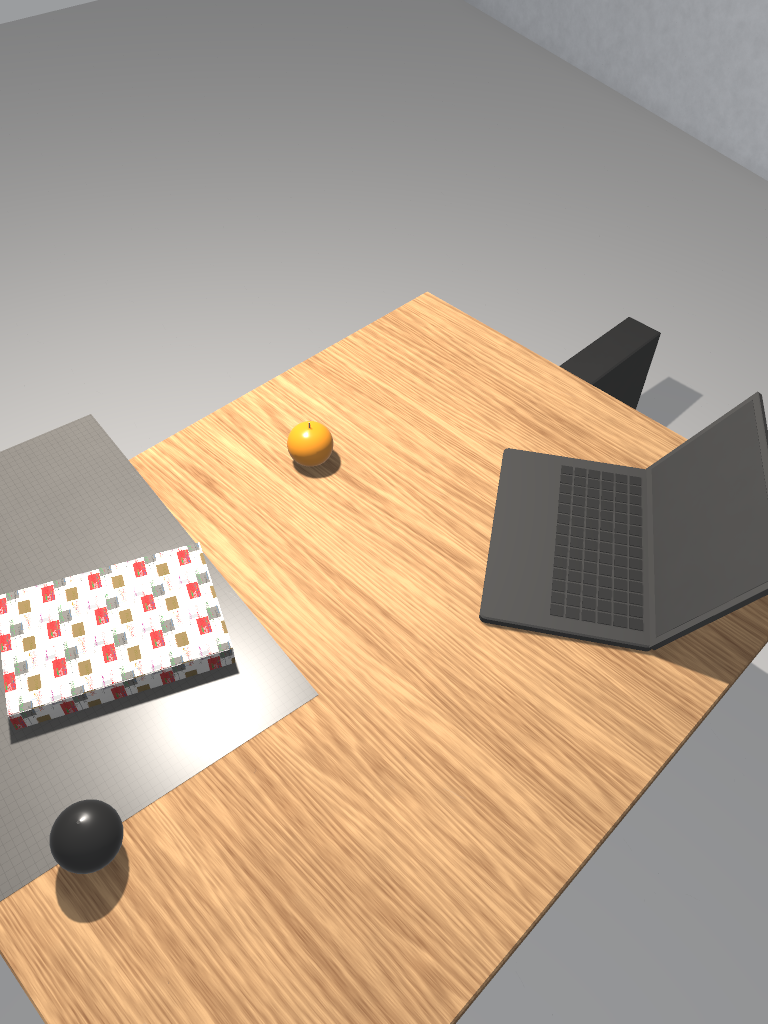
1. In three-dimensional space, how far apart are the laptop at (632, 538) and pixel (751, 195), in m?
3.14 metres
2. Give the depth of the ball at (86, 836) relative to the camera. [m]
0.77 metres
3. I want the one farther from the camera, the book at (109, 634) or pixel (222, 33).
pixel (222, 33)
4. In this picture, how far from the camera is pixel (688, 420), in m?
2.62 metres
